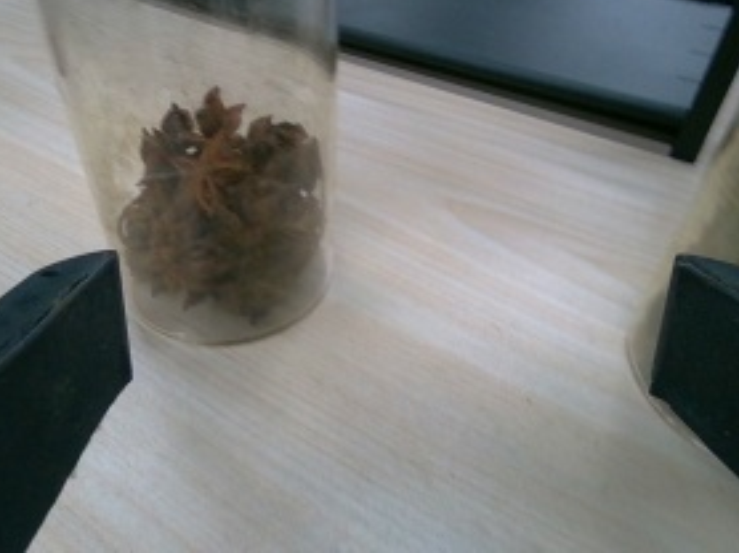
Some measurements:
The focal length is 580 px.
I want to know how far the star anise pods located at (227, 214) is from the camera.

13.6 centimeters

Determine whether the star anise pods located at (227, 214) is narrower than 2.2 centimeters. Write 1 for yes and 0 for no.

0

